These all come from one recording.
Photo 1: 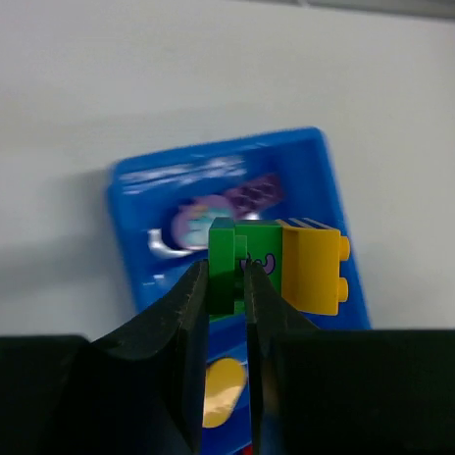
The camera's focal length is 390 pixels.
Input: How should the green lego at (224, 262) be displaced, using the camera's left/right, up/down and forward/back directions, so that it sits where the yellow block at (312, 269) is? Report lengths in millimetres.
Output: right: 33, down: 3 and forward: 7
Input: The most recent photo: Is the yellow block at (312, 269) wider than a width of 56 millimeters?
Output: No.
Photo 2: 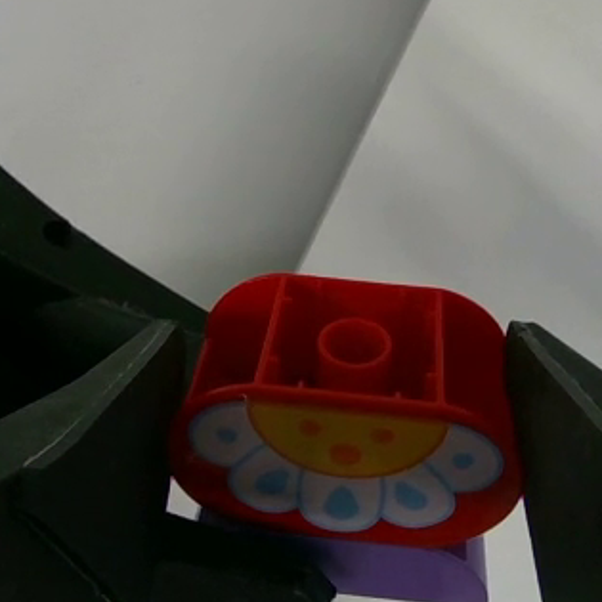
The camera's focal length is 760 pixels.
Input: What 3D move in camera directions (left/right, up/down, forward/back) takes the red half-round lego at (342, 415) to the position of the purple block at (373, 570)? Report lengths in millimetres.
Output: right: 5, down: 35 and forward: 20
